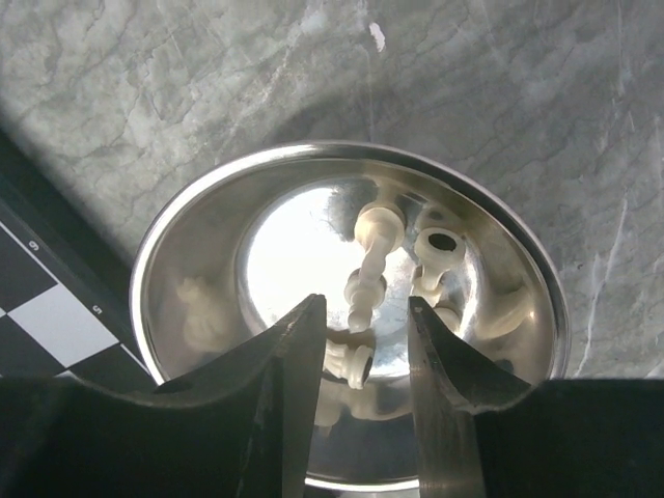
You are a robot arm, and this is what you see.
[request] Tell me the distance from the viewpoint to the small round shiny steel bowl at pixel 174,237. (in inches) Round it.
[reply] 6 in
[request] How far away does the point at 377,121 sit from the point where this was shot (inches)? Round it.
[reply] 6 in
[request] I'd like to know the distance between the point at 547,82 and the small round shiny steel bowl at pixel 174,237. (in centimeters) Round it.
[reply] 12 cm
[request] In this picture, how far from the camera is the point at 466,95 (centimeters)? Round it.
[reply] 14 cm
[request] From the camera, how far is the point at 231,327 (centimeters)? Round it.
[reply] 19 cm
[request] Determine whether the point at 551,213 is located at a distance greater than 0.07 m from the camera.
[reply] Yes
